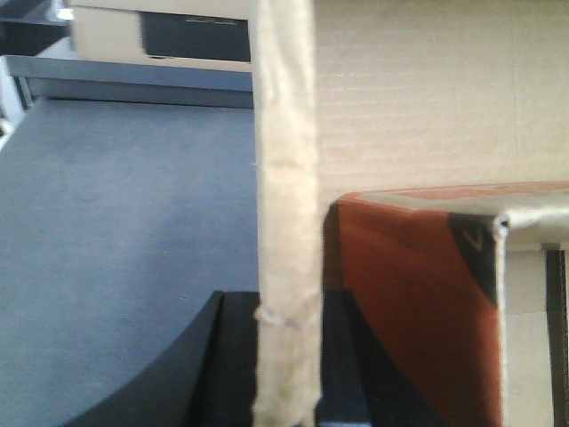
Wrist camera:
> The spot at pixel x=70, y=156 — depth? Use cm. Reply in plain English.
Relative to the camera, the spot at pixel x=70, y=156 sits at a depth of 72.2 cm.
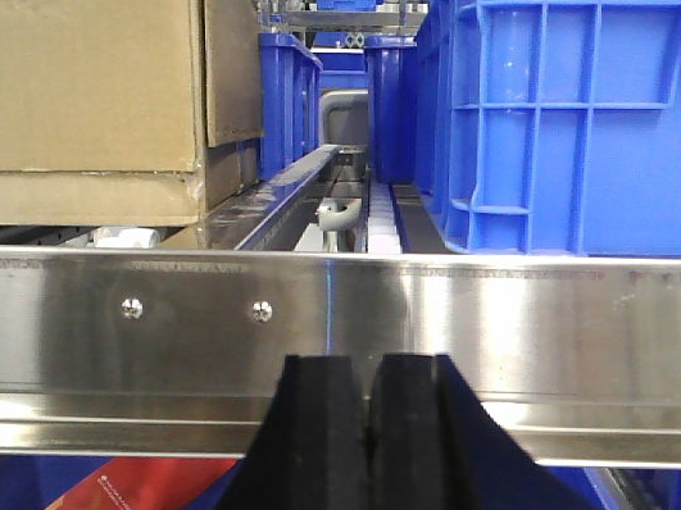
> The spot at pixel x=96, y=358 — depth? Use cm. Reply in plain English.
Relative to the camera, the spot at pixel x=96, y=358 sits at a depth of 28.1 cm.
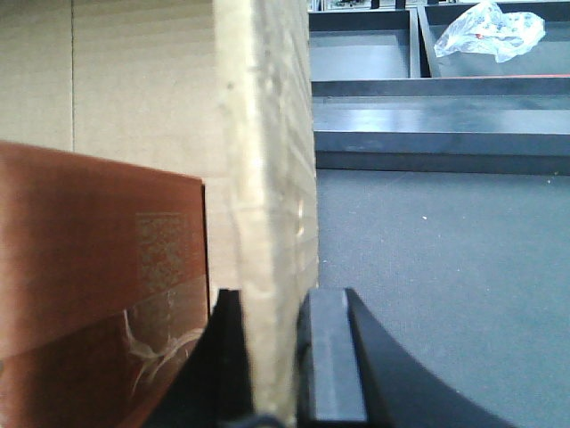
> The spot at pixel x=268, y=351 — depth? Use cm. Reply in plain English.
Relative to the camera, the spot at pixel x=268, y=351 sits at a depth of 7.8 cm.
